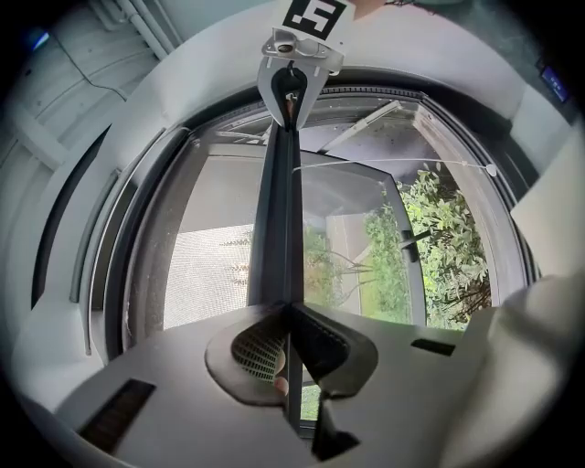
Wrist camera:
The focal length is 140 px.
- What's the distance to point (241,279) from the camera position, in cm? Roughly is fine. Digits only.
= 31
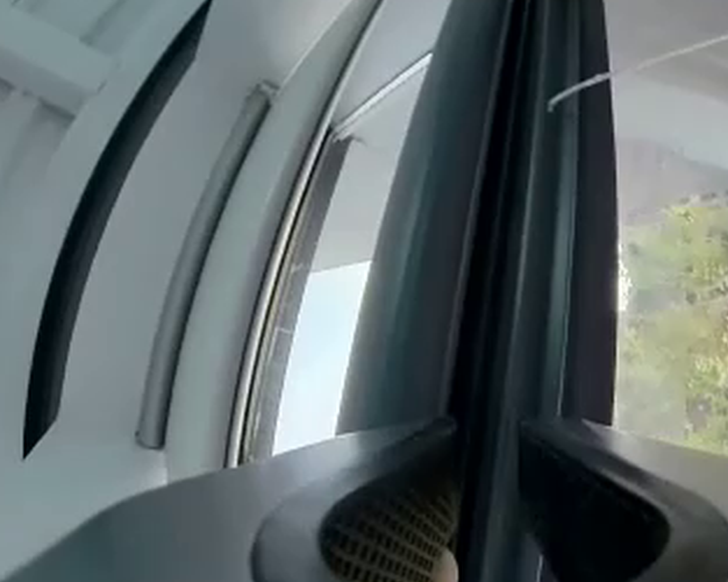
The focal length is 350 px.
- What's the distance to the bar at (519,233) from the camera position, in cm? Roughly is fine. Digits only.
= 13
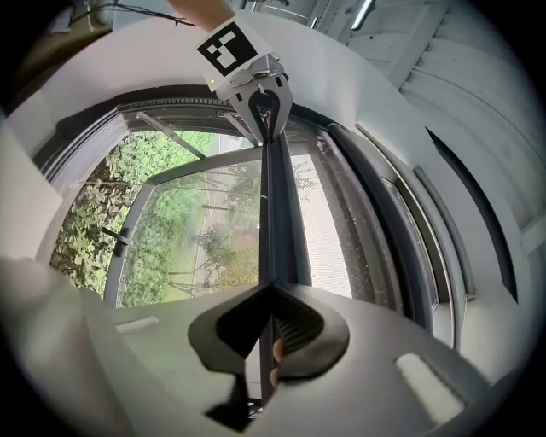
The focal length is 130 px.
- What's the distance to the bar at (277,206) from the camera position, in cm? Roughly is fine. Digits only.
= 14
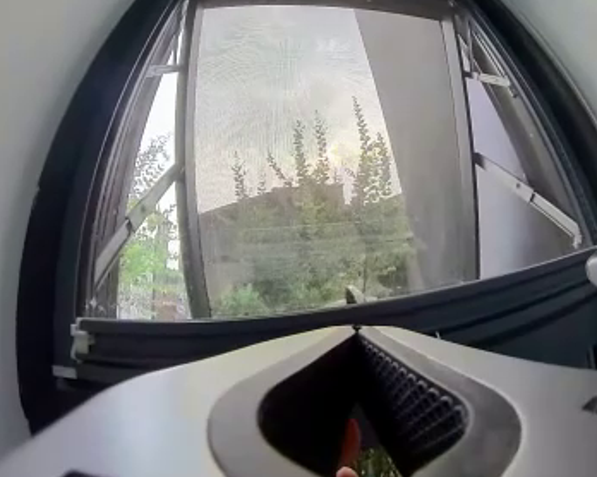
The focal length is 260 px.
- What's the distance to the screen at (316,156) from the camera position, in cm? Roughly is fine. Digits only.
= 57
